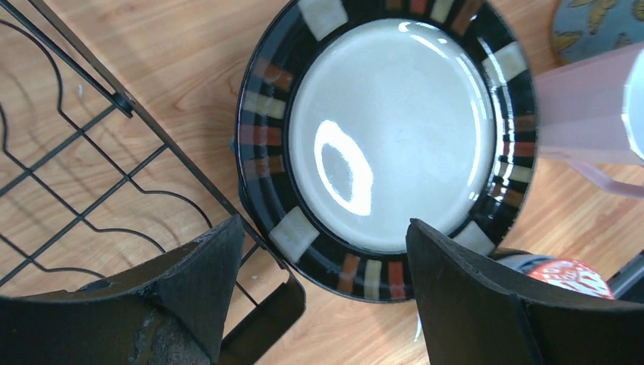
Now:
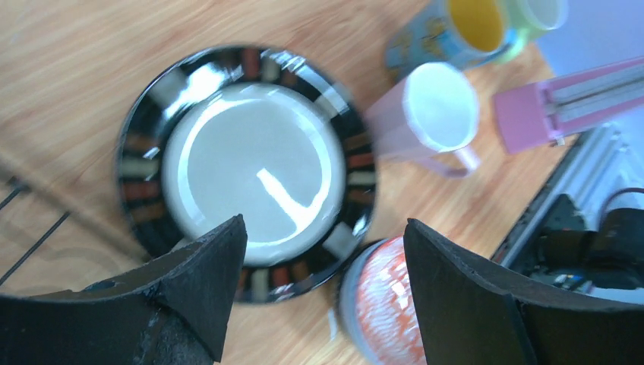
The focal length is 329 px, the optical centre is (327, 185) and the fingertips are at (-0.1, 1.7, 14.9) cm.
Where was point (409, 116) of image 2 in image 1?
[624, 107]
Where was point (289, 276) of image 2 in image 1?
[405, 273]
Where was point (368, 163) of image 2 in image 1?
[529, 155]
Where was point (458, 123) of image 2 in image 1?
out of view
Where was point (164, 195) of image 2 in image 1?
[285, 146]
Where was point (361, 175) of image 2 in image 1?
[515, 168]
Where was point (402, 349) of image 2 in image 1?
out of view
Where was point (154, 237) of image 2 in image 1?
[267, 199]
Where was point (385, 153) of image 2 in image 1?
[545, 147]
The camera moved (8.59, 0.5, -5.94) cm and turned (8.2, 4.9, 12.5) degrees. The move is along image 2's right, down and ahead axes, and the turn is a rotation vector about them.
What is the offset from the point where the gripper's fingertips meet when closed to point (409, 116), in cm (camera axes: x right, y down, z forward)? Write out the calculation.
Same point in image 1: (624, 107)
Lens distortion: small
Corrected for the turn = (624, 107) rotated by (-8.2, -4.9, -12.5) degrees = (552, 106)
Disparity in x = 552 - 409 = 143 px
Pixels from centre = 552 - 327 = 225 px
Depth = (focal length · move right - pixels from centre · move ahead) / disparity = (329 · 8.59 - 225 · (-5.94)) / 143 = (2826.11 - (-1336.5)) / 143 = 4162.61 / 143 = 29.1 cm
Right of the camera = (x - centre x) · depth / focal length = (409 - 327) · 29.1 / 329 = 7.3 cm
Down from the camera = (y - centre y) · depth / focal length = (116 - 185) · 29.1 / 329 = -6.1 cm
From the fingertips = (right, down, depth) - fingertips = (7.3, -6.1, 29.1) - (-0.1, 1.7, 14.9) = (7.4, -7.8, 14.2) cm
Would closing now pinch that exact spot? no
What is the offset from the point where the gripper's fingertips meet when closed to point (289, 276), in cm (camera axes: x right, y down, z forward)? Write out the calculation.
Same point in image 1: (405, 273)
Lens distortion: small
Corrected for the turn = (405, 273) rotated by (-8.2, -4.9, -12.5) degrees = (402, 306)
Disparity in x = 402 - 289 = 113 px
Pixels from centre = 402 - 327 = 75 px
Depth = (focal length · move right - pixels from centre · move ahead) / disparity = (329 · 8.59 - 75 · (-5.94)) / 113 = (2826.11 - (-445.5)) / 113 = 3271.61 / 113 = 29.0 cm
Right of the camera = (x - centre x) · depth / focal length = (289 - 327) · 29.0 / 329 = -3.3 cm
Down from the camera = (y - centre y) · depth / focal length = (276 - 185) · 29.0 / 329 = 8.0 cm
From the fingertips = (right, down, depth) - fingertips = (-3.3, 8.0, 29.0) - (-0.1, 1.7, 14.9) = (-3.2, 6.3, 14.1) cm
Would closing now pinch that exact spot? no
